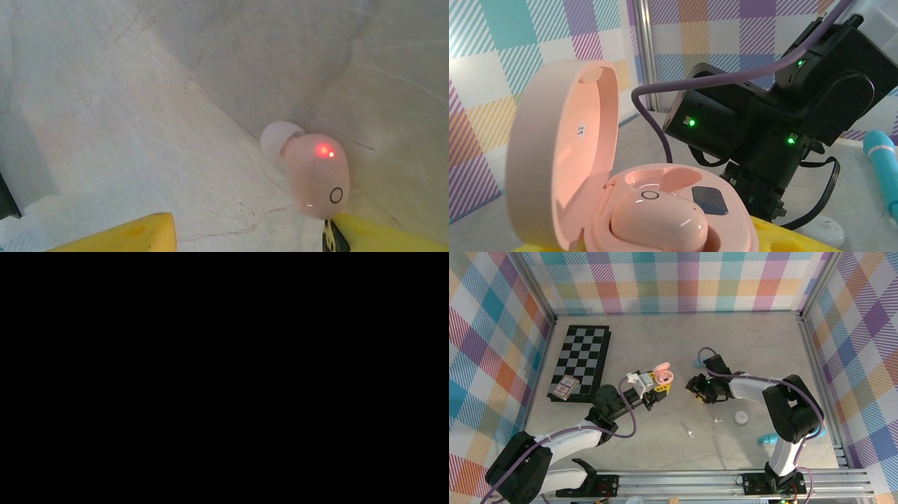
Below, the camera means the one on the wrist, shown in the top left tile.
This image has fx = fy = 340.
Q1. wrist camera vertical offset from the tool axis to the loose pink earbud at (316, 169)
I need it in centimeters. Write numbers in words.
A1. Two centimetres up.

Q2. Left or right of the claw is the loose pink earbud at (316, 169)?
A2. Right.

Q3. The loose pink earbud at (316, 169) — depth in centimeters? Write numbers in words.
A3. Eight centimetres.

